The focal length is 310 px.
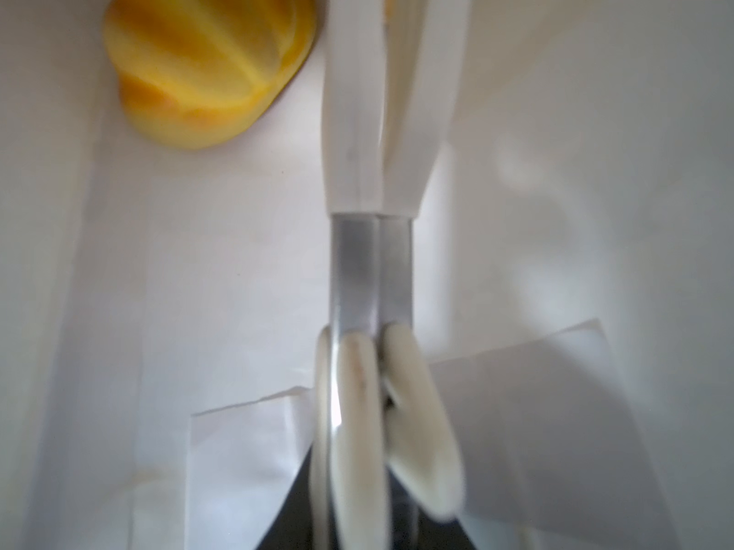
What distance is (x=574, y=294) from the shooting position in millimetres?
138

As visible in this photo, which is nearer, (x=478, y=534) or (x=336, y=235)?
(x=336, y=235)

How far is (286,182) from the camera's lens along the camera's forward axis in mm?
158

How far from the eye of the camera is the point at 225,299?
0.583 ft

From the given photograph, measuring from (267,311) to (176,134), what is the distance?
0.336ft

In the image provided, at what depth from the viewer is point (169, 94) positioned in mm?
151

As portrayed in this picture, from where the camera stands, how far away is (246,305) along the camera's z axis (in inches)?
6.86

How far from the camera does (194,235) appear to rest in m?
0.178

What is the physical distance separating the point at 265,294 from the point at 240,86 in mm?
99

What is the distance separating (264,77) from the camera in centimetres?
14.8

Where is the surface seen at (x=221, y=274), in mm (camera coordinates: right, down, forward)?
(-84, -1, 176)

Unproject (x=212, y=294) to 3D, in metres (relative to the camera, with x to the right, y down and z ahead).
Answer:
(-0.091, 0.010, 0.180)

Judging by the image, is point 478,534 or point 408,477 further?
point 478,534

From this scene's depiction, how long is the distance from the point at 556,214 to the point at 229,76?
0.536 ft

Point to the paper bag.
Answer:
(37, 285)

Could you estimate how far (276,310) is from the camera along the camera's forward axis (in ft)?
0.556

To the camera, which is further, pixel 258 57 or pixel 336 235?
pixel 258 57

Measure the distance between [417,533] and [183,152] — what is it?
0.192 metres
